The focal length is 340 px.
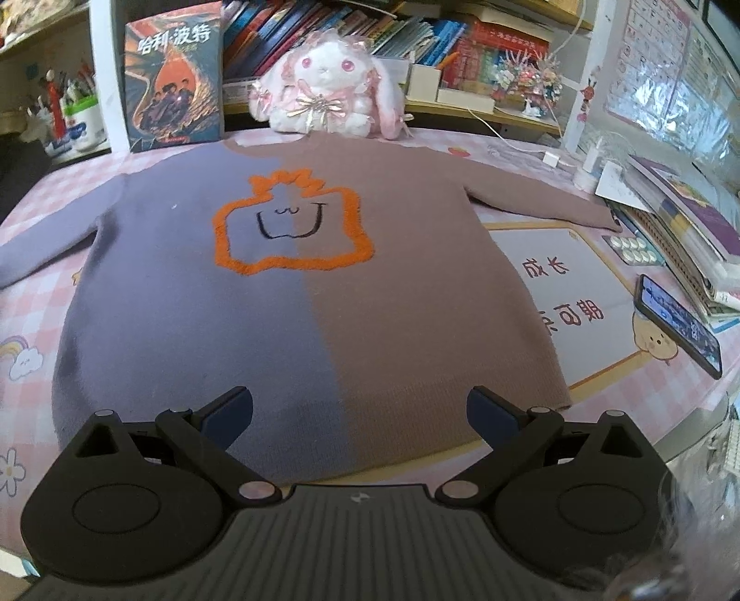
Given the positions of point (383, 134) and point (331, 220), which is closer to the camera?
point (331, 220)

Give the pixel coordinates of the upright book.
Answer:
[173, 88]

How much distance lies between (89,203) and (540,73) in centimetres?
82.7

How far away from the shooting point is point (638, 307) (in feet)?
0.92

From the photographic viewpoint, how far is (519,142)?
22.88 inches

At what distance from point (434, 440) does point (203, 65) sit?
0.53m

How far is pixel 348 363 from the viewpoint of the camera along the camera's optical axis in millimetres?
206

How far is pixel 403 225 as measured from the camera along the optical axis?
1.016 feet

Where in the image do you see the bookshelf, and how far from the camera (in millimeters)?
[347,27], 467 millimeters

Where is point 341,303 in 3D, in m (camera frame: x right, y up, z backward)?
(-0.011, 0.002, -0.239)

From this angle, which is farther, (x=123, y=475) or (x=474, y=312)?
(x=474, y=312)

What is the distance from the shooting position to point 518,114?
60.7 cm

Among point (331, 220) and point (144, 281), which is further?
point (331, 220)

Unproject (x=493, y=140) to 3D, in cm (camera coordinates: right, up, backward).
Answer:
(25.6, 31.4, -56.0)

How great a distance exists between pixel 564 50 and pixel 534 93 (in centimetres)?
15.1

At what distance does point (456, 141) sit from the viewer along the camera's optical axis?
1.724 feet

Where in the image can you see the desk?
(27, 323)

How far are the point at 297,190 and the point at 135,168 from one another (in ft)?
0.89

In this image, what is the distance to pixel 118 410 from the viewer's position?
0.17 metres

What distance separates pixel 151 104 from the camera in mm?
387
